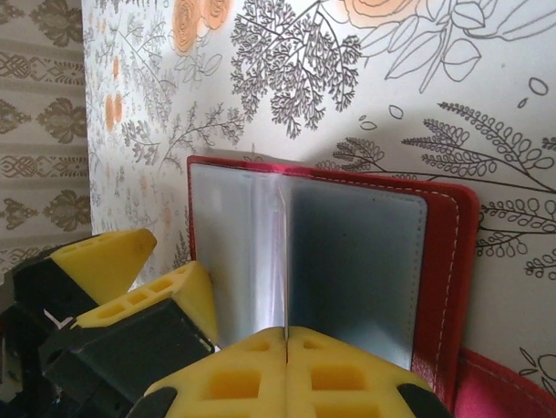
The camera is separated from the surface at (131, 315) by 5.5 inches.
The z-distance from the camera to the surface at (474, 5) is 3.2 inches.
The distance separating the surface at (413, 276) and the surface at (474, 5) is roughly 2.6 inches.
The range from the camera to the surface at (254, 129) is 6.3 inches.
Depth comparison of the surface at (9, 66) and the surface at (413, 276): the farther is the surface at (9, 66).
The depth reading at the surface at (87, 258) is 9.0 inches.
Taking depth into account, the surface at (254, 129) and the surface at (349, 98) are 2.2 inches apart.
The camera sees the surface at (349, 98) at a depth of 4.5 inches.
